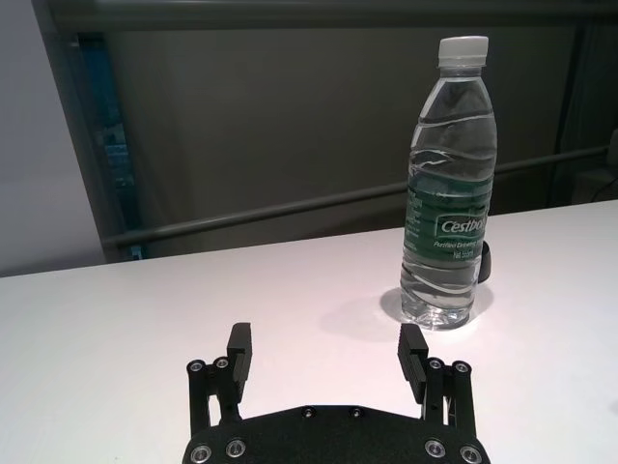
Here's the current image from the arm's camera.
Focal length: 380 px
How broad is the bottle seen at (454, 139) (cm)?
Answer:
Approximately 6.0 centimeters.
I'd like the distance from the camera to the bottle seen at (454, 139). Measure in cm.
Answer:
Approximately 26.3 centimeters.
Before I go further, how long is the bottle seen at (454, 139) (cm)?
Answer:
Approximately 22.1 centimeters.
